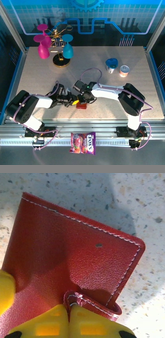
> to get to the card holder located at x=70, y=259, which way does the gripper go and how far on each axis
right: 0.1 centimeters / up: 3.2 centimeters / forward: 1.0 centimeters
